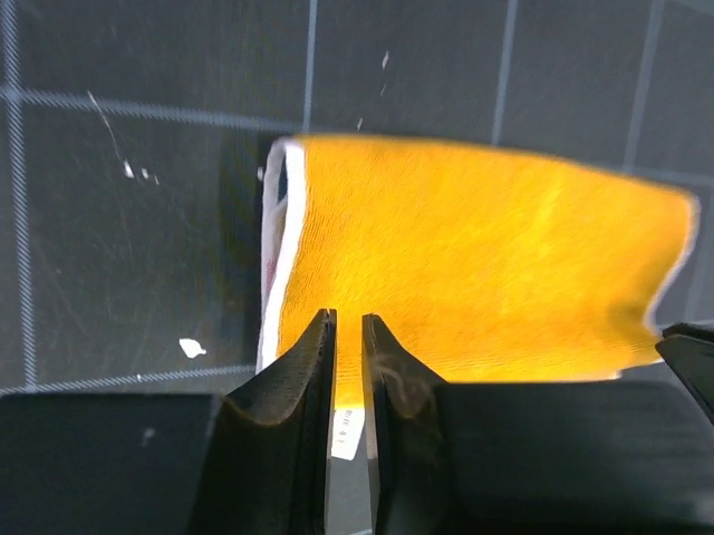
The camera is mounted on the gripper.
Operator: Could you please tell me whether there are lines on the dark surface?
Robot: Yes, there are.
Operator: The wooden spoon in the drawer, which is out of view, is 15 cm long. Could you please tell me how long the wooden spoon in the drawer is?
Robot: The wooden spoon in the drawer is 15 cm long.
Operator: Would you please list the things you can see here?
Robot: A folded orange cloth with white edges, a small white tag, black gripper fingers, and a dark surface with grid lines and white specks.
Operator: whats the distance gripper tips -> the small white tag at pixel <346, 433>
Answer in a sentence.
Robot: Distance from the claw tips to the small white tag at pixel <346, 433> is estimated at 9.2 centimeters.
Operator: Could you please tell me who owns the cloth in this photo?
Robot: I'm sorry, but I can't tell who owns the cloth from the photo.
